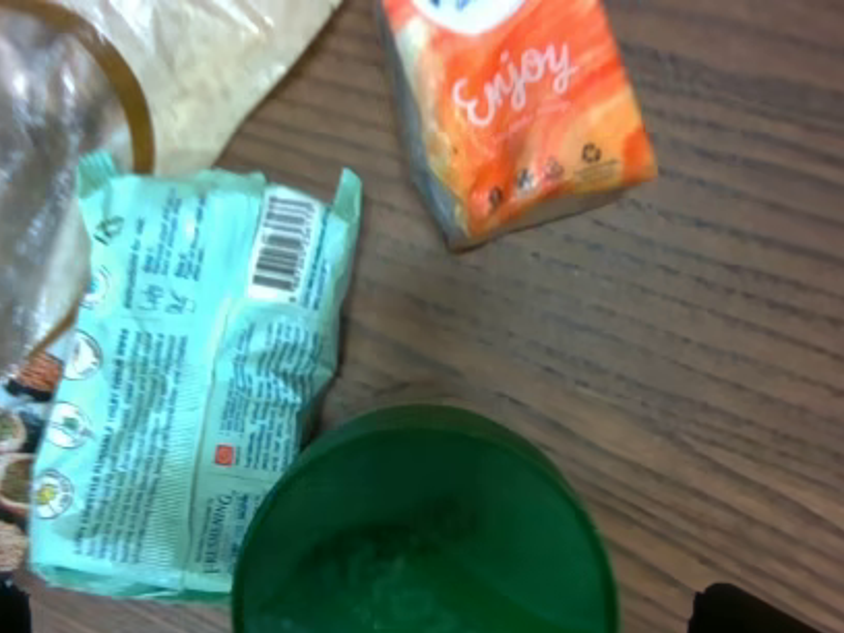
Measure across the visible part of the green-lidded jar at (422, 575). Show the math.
Actual size ≈ 6.3 cm
Opposite edges: (236, 575), (611, 575)
Size in the image = 611 − 236 = 375 px
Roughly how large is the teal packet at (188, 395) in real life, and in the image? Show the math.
Actual size ≈ 11.3 cm
Opposite edges: (157, 596), (223, 173)
Size in the image = √((223 − 157)² + (596 − 173)²) = 428 px
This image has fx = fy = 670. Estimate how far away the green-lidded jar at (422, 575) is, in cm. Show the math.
Depth = focal length × actual size / size in the image = 670 × 6.3 / 375 = 11.3 cm
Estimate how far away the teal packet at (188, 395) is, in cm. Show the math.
Depth = focal length × actual size / size in the image = 670 × 11.3 / 428 = 17.7 cm
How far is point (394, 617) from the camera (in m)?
0.114
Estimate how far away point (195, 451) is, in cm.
17.9
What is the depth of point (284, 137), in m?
0.195
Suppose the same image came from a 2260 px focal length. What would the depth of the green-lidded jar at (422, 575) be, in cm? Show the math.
Depth = focal length × actual size / size in the image = 2260 × 6.3 / 375 = 38.0 cm
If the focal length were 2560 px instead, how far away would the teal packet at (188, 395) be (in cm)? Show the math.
Depth = focal length × actual size / size in the image = 2560 × 11.3 / 428 = 67.6 cm
